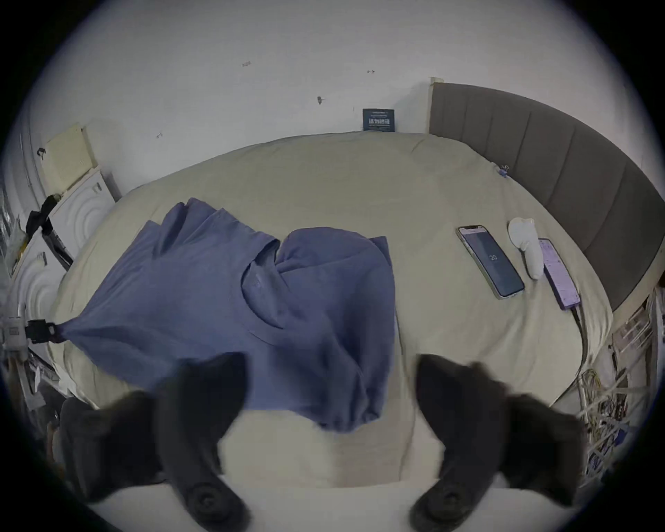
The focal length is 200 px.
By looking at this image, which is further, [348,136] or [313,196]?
[348,136]

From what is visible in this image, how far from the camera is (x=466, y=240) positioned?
27.5cm

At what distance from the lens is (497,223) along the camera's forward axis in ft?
0.954

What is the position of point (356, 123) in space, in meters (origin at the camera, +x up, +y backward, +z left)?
(0.764, -0.869, -0.126)

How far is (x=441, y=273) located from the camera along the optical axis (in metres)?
0.244

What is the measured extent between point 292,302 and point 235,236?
15.9 cm

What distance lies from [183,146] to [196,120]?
0.186 meters

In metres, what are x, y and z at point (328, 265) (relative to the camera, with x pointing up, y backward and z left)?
(0.002, -0.243, 0.005)

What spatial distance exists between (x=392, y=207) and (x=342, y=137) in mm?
593

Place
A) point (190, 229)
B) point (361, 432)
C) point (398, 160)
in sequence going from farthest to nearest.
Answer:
point (398, 160) > point (190, 229) > point (361, 432)

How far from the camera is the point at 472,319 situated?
0.650 ft

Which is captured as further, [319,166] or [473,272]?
[319,166]

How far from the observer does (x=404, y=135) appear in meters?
0.743

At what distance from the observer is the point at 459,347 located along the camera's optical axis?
0.594 feet

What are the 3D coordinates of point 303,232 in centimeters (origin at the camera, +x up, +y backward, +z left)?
(4.6, -26.3, 4.0)

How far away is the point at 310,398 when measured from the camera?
0.515 ft

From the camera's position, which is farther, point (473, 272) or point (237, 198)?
point (237, 198)

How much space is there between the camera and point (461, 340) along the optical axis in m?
0.186

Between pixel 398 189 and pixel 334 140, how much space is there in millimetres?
484

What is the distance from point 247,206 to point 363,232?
25.3 cm

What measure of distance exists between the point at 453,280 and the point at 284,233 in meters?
0.267

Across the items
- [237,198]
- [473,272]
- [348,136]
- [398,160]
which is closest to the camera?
[473,272]

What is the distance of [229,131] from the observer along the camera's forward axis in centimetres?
80.1
